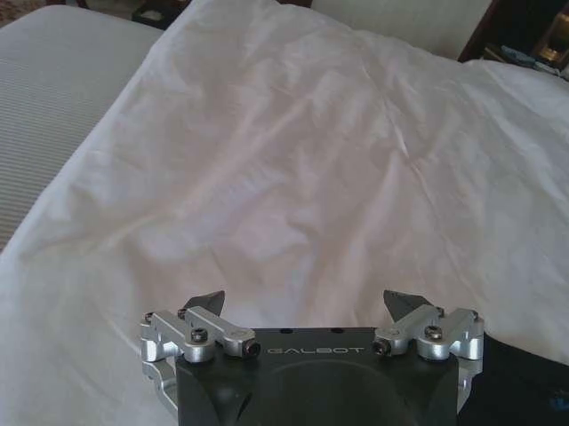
Input: How far is the surface at 383,23 from me, looking through this camera?
Output: 300.9 centimetres
Input: Where along the depth axis is the T-shirt at 524,390, counting from the camera?
Output: 28.9 centimetres
Input: Identify the one closer to the camera: the surface at 499,256 or the surface at 67,269.
Output: the surface at 67,269
Input: How far is the surface at 225,255 from the T-shirt at 524,390?
Output: 28.3 centimetres
Input: Which one's nearer, the surface at 112,122 or the surface at 225,255?
Output: the surface at 225,255
Input: Which lies at a shorter distance from the camera: the surface at 492,359 or the surface at 549,248?
Output: the surface at 492,359
